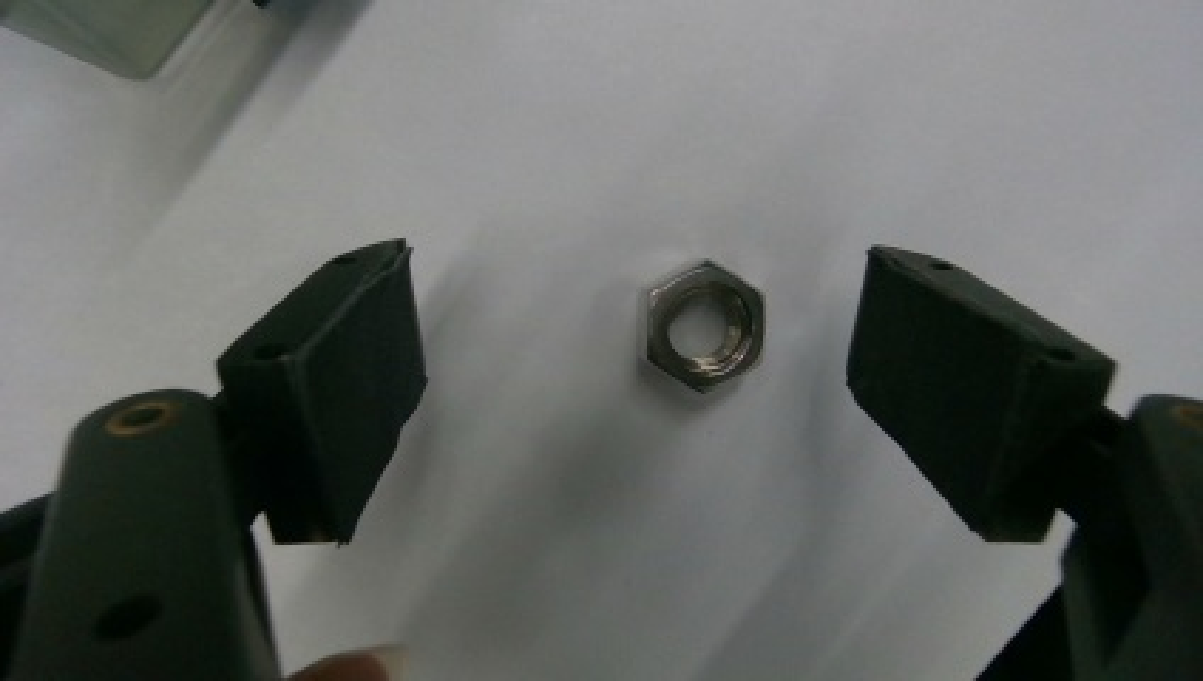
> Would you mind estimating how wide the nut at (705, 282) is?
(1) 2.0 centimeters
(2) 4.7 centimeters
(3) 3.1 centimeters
1
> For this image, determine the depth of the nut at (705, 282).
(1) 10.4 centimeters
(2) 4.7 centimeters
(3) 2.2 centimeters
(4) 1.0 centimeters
1
